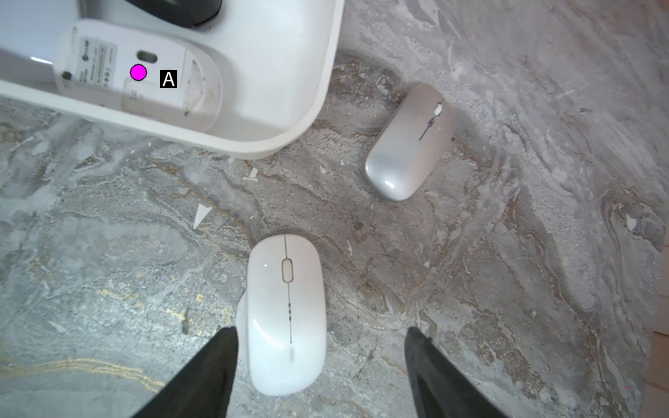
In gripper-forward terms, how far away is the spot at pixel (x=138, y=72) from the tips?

10.4 centimetres.

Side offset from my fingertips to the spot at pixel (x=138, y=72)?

11.7 centimetres left.

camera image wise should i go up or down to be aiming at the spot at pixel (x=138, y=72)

Up.

